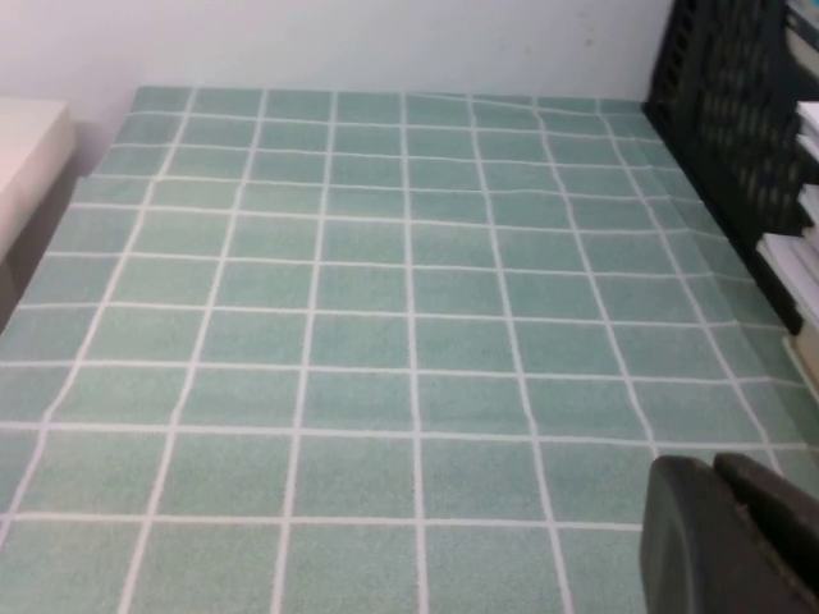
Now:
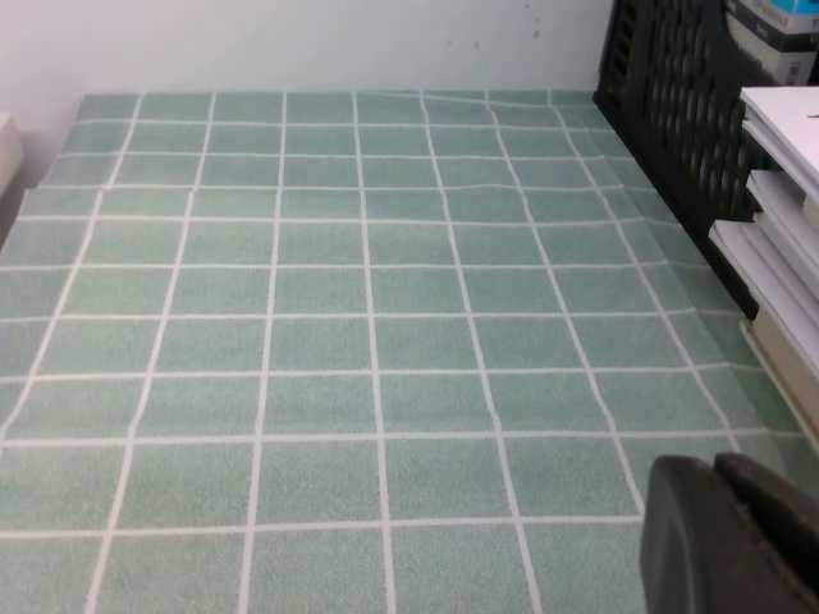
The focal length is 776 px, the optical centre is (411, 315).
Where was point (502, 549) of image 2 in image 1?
[535, 554]
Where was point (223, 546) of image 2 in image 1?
[259, 537]
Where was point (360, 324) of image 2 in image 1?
[400, 323]
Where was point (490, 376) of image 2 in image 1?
[528, 381]
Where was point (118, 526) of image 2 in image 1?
[157, 512]
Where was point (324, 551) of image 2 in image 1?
[358, 546]
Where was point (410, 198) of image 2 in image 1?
[453, 201]
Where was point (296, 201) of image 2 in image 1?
[341, 199]
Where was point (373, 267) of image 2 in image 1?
[414, 268]
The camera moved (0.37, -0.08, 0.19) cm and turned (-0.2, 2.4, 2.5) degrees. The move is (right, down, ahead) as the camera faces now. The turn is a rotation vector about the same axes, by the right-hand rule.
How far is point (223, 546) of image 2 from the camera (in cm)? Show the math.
In image 1: (259, 537)
Lens distortion: small
Without the rotation = (259, 537) rotated by (0.2, -2.4, -2.5) degrees = (235, 543)
Shift in x = 235 − 223 = 12 px
Pixels from centre = 235 − 411 = -176 px
Depth = (focal length × move right − pixels from centre × move ahead) / shift = (776 × 0.37 − (-176) × 0.19) / 12 = (287.12 − (-33.44)) / 12 = 320.56 / 12 = 26.7 cm
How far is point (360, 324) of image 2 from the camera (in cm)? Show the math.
In image 1: (400, 323)
Lens distortion: small
Without the rotation = (400, 323) rotated by (0.2, -2.4, -2.5) degrees = (368, 321)
Shift in x = 368 − 360 = 8 px, too small to triangulate
Depth ≈ 37.1 cm
